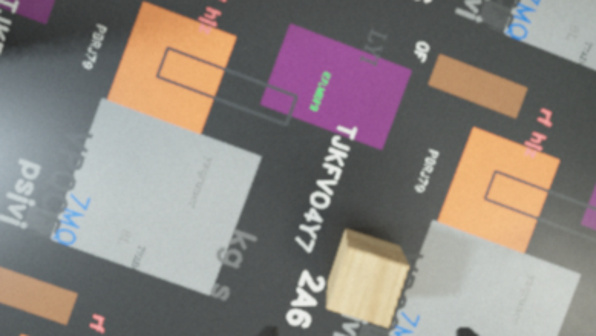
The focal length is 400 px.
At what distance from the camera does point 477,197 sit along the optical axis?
0.813ft

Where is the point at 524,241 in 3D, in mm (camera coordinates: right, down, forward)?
(146, 47, 248)

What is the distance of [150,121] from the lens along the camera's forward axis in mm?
262

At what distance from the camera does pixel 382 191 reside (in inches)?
9.97

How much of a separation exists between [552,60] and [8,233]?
14.00 inches

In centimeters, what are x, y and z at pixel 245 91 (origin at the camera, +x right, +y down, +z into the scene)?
(-3.1, -4.8, 25.4)

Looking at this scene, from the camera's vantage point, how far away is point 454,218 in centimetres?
25.1

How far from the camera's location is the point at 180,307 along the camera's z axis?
10.84 inches

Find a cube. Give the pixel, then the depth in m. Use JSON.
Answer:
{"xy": [366, 278], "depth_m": 0.224}

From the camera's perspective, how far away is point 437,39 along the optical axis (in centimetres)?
23.7

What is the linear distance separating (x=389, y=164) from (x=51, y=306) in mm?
228

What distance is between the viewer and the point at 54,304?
0.28m

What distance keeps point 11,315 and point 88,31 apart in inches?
7.14

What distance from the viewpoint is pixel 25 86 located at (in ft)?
0.88
